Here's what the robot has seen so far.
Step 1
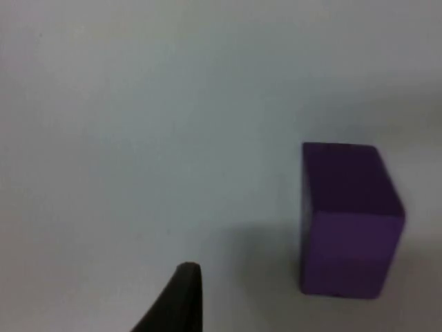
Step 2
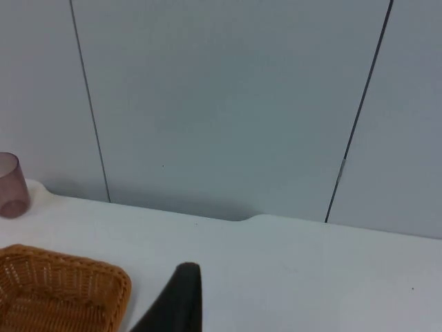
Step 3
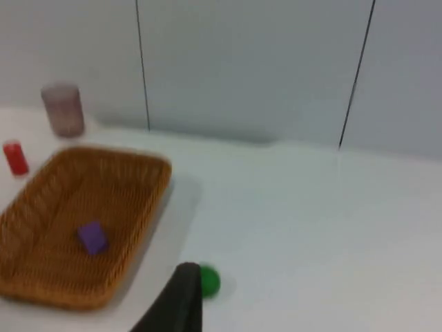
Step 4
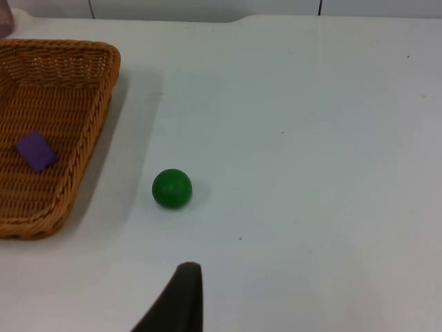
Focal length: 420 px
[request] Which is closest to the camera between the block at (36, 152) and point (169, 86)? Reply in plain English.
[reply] The block at (36, 152), it seems.
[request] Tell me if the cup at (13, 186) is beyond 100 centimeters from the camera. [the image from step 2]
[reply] No
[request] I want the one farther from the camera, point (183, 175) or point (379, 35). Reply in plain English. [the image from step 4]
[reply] Point (379, 35) is the more distant one.
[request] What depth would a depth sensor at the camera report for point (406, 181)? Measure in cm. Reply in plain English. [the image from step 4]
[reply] It's roughly 49.1 centimeters from the lens.
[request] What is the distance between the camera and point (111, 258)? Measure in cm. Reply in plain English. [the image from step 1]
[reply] Roughly 16.3 centimeters.
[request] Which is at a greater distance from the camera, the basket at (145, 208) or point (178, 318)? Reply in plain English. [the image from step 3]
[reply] I'd go with the basket at (145, 208).
